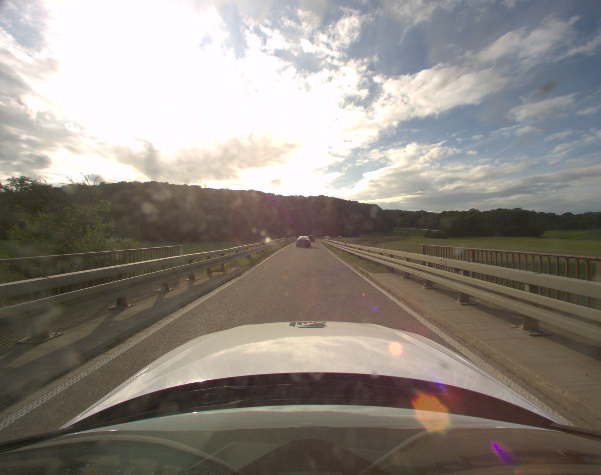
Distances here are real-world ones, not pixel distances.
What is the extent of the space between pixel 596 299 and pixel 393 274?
34.9 meters

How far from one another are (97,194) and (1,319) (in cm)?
1274

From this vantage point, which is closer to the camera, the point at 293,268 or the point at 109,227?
the point at 293,268

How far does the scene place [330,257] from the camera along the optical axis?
1513 centimetres

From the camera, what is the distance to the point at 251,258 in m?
12.5

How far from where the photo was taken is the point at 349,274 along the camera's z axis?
8.40 meters

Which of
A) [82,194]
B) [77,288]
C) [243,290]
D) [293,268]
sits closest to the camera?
[77,288]

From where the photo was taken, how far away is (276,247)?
22.5 m

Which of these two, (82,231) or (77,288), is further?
(82,231)

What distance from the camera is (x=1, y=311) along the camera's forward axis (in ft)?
8.15

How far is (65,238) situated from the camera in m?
11.8

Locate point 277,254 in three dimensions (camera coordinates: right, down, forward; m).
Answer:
(-1.95, 1.31, 16.10)

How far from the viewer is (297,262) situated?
472 inches

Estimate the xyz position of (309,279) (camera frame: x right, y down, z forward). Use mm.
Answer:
(164, 1417, 7416)

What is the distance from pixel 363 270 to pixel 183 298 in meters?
6.51

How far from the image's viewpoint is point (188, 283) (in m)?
6.32

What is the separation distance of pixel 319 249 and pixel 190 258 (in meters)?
15.6

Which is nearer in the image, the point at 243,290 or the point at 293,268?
the point at 243,290

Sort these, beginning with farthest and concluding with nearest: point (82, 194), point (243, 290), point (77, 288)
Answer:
point (82, 194), point (243, 290), point (77, 288)

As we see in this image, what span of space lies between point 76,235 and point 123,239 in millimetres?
3953

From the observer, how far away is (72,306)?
3205mm

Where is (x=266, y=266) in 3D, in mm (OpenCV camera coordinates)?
(-1783, 1404, 10619)

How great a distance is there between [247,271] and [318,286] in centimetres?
391
